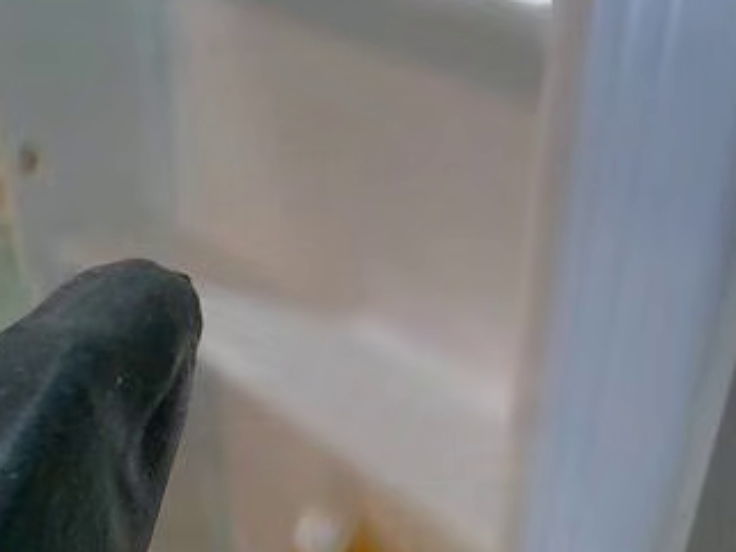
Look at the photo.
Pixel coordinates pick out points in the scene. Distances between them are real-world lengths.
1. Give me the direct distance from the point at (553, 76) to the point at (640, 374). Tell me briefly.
approx 0.10 m
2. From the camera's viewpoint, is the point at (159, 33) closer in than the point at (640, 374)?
No
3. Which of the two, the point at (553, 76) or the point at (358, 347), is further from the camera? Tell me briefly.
It's the point at (358, 347).
